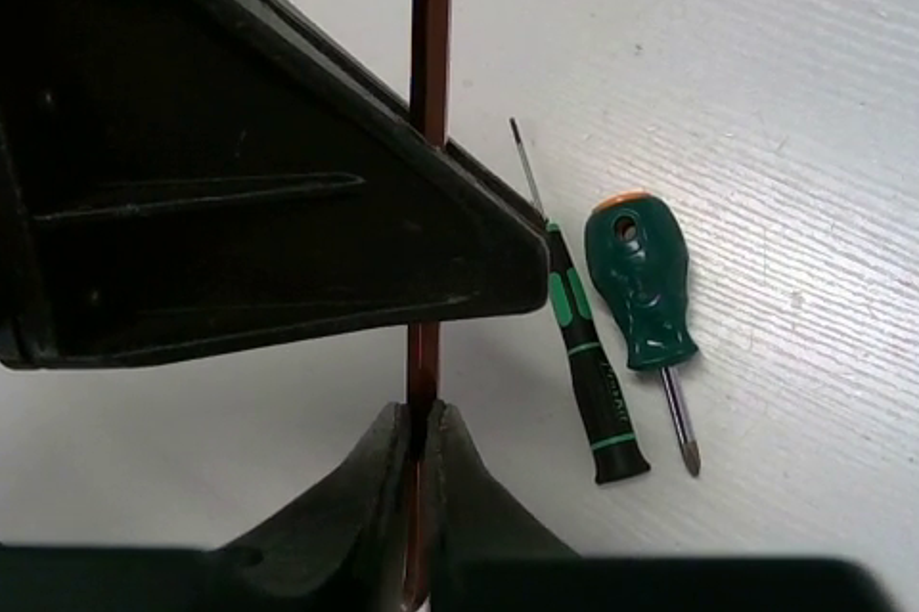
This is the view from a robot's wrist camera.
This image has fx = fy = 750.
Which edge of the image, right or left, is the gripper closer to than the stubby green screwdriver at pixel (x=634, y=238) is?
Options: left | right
left
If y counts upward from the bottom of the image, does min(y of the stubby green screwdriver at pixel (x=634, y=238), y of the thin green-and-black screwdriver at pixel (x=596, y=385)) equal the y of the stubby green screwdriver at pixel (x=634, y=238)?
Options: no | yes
no
